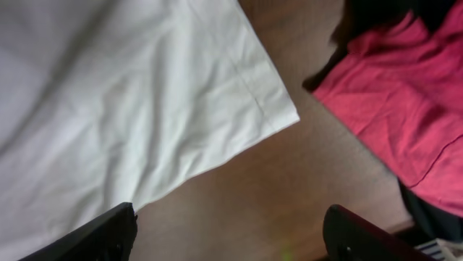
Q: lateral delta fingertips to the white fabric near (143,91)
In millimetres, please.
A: Best guess: 75 millimetres left.
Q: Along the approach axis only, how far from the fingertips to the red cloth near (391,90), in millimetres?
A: Approx. 116 millimetres.
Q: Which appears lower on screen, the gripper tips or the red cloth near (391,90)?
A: In the camera image, the gripper tips appear lower than the red cloth near (391,90).
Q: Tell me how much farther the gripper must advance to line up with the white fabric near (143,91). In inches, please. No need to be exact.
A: Approx. 5 inches.
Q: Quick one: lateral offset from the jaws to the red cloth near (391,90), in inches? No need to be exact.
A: I'd say 5 inches right.
